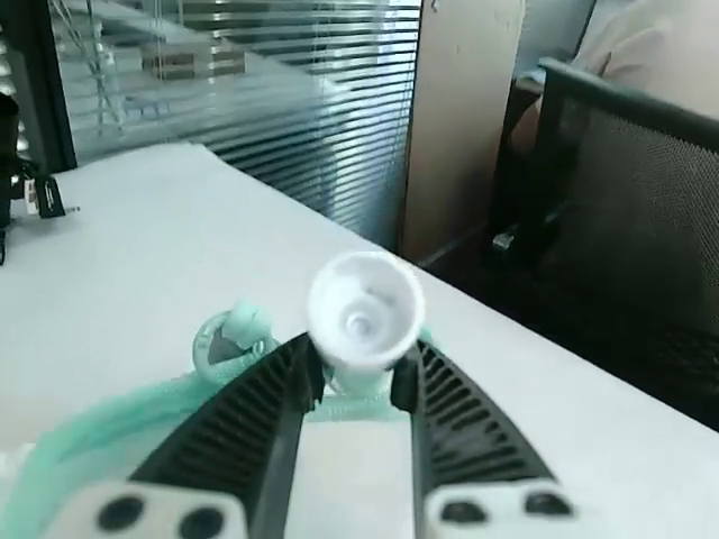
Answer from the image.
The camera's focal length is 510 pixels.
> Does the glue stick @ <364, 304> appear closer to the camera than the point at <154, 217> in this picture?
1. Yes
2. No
1
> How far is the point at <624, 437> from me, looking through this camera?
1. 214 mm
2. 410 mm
2
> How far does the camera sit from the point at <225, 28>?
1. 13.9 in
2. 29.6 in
2
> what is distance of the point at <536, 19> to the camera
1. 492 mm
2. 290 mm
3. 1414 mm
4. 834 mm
3
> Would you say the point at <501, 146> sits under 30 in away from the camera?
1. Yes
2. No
2
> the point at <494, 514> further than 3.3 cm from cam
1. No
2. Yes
2
